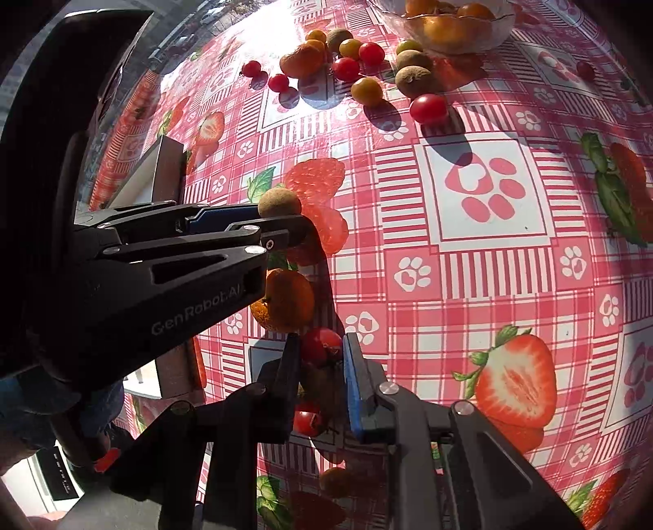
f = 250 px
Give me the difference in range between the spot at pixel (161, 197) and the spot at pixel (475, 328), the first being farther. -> around 10.2 cm
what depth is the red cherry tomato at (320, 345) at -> around 11.9 cm
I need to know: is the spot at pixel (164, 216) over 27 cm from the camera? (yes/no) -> no
